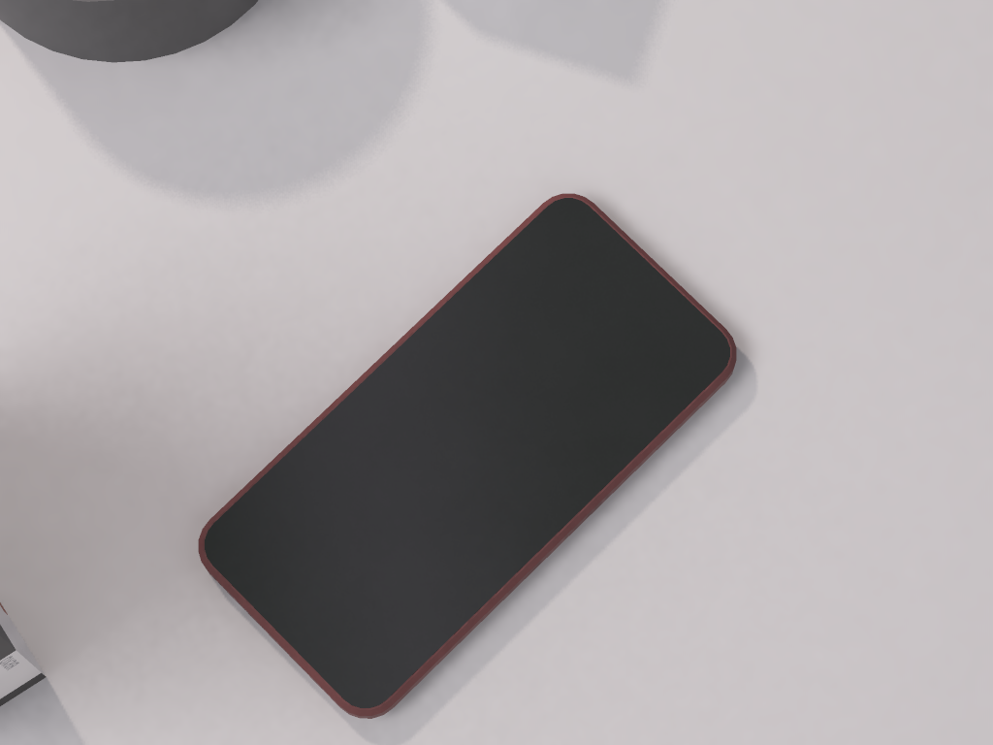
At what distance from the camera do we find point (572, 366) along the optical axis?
0.83 m

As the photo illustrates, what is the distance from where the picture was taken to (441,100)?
858 millimetres

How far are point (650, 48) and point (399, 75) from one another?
75 millimetres

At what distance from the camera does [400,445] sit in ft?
2.70

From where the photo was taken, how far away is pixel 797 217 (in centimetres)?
84.7

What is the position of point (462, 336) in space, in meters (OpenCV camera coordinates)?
(-0.010, -0.010, 0.831)

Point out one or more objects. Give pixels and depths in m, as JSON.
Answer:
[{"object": "phone", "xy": [466, 454], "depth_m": 0.822}]

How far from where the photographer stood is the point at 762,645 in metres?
0.81

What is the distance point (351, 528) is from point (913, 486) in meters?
0.16

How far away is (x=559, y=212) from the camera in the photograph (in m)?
0.84

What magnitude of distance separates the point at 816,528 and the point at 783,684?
0.05 meters

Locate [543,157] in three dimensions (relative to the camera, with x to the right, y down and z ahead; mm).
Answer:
(14, -64, 853)

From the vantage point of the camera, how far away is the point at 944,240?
0.84 meters

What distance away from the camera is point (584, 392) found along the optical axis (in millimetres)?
826

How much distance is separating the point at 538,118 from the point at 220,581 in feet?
0.55
